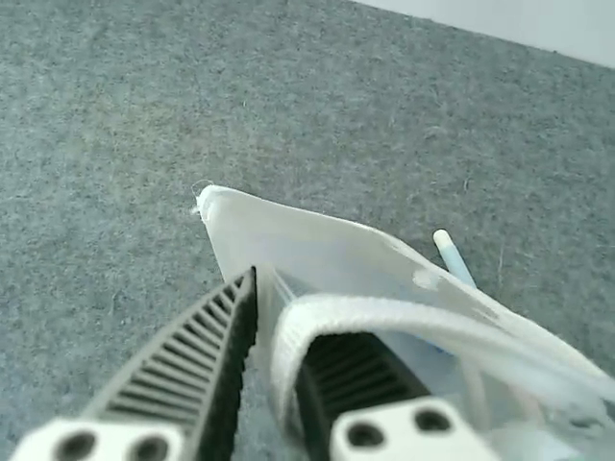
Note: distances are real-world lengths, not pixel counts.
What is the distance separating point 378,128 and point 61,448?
310 millimetres

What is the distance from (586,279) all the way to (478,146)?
0.123 meters

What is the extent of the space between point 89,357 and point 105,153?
0.145 m

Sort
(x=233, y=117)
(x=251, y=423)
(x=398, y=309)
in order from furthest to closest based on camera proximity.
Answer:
(x=233, y=117), (x=251, y=423), (x=398, y=309)

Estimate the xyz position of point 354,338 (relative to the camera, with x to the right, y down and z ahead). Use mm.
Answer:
(11, 25, 103)

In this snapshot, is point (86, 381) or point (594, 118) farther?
point (594, 118)

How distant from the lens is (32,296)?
0.892 feet

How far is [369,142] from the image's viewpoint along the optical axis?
0.335 m

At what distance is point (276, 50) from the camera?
365 millimetres

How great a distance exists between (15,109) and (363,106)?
265 millimetres

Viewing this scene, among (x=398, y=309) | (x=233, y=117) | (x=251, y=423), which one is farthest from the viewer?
(x=233, y=117)

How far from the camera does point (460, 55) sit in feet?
1.235

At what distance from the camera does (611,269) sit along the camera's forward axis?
30.5 cm

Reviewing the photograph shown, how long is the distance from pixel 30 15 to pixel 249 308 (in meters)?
0.381

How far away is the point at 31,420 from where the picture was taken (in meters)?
0.244

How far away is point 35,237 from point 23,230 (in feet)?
0.034

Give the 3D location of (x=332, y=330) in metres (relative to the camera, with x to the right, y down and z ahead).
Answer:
(0.006, 0.023, 0.102)

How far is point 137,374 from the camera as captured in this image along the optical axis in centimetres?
9.0

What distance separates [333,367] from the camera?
9.7 centimetres

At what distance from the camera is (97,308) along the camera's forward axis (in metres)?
0.271

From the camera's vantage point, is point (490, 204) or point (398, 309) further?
point (490, 204)

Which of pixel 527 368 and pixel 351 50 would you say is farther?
pixel 351 50

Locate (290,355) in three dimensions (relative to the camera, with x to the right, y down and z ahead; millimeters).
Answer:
(-4, 29, 103)
